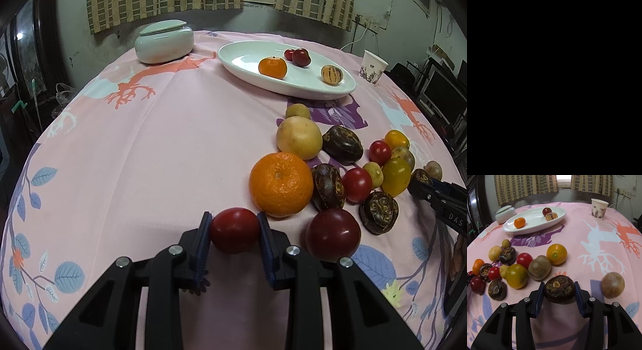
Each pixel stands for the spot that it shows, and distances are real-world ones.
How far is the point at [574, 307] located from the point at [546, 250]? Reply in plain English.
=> roughly 13.1 centimetres
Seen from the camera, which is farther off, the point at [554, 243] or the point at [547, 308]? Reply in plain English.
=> The point at [554, 243] is farther.
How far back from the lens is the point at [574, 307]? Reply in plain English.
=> Around 10.4 centimetres.
